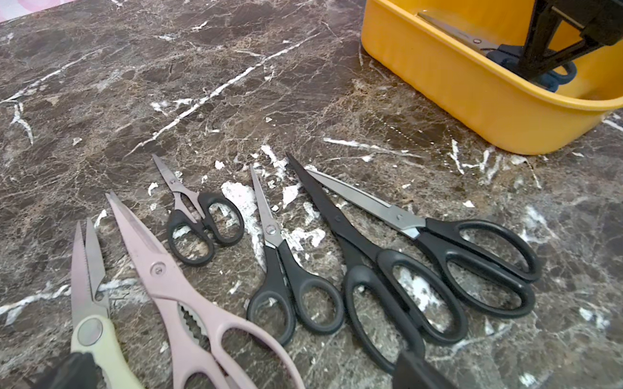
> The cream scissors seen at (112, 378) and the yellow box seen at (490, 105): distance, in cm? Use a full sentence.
Measured in 3D, the distance from the cream scissors seen at (112, 378) to the yellow box seen at (490, 105) is 33.7 centimeters.
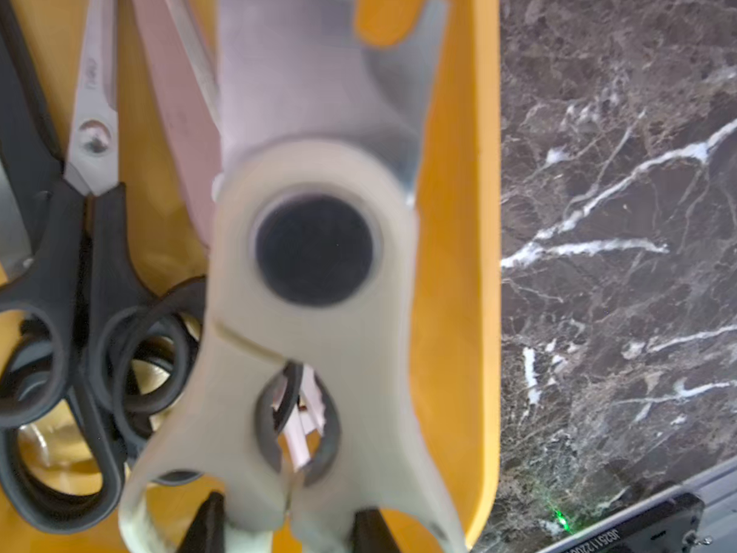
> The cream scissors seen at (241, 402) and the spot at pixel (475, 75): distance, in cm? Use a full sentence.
Measured in 3D, the distance from the cream scissors seen at (241, 402) to the spot at pixel (475, 75) is 7.4 centimeters.
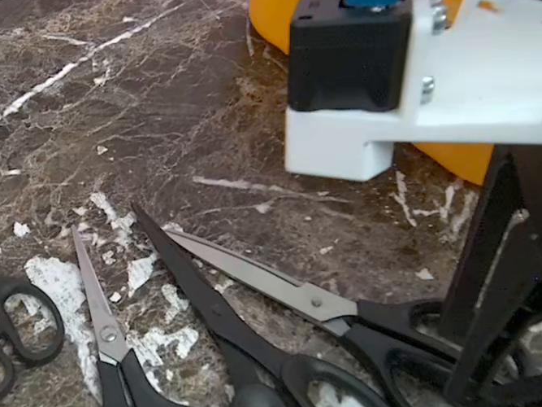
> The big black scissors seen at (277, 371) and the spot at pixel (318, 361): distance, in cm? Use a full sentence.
Measured in 3D, the distance from the big black scissors seen at (277, 371) to the spot at pixel (318, 361) is 1.9 centimeters.
